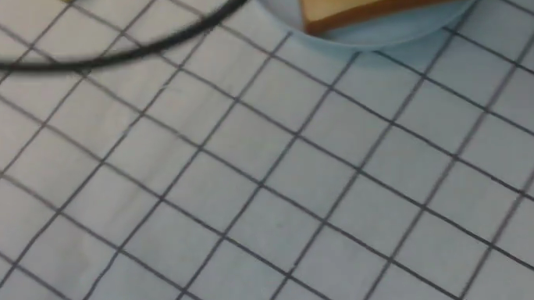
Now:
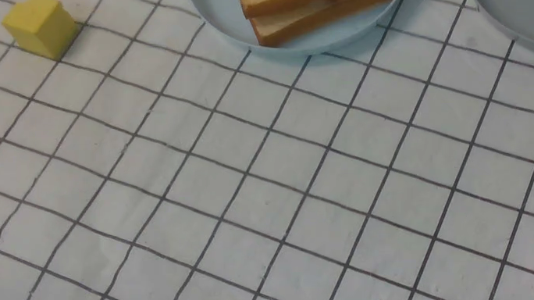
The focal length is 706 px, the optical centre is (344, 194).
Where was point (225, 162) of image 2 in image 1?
[239, 167]
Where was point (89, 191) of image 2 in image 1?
[80, 174]
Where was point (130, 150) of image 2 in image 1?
[134, 132]
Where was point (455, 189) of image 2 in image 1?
[493, 246]
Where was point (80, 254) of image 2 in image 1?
[58, 251]
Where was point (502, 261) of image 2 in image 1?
out of view
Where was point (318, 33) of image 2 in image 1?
[368, 26]
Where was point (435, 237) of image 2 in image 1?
out of view
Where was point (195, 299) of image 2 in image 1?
out of view
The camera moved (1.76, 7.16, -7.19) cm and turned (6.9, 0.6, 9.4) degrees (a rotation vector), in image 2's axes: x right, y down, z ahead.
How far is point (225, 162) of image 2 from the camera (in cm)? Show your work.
In image 1: (239, 167)
Lens distortion: small
Without the rotation = (239, 167) rotated by (-6.9, -0.6, -9.4) degrees = (235, 270)
Parallax in y = 270 − 162 = 108 px
Pixels from centre = 270 − 194 = 76 px
Depth = (focal length × move down − pixels from centre × move ahead) ÷ parallax = (706 × 7.16 − 76 × (-7.19)) ÷ 108 = (5054.96 − (-546.44)) ÷ 108 = 5601.4 ÷ 108 = 51.9 cm
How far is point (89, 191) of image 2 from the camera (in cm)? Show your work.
In image 1: (80, 174)
Lens distortion: small
Without the rotation = (80, 174) rotated by (-6.9, -0.6, -9.4) degrees = (77, 304)
Parallax in y = 304 − 191 = 113 px
Pixels from centre = 304 − 194 = 110 px
Depth = (focal length × move down − pixels from centre × move ahead) ÷ parallax = (706 × 7.16 − 110 × (-7.19)) ÷ 113 = (5054.96 − (-790.9)) ÷ 113 = 5845.86 ÷ 113 = 51.7 cm
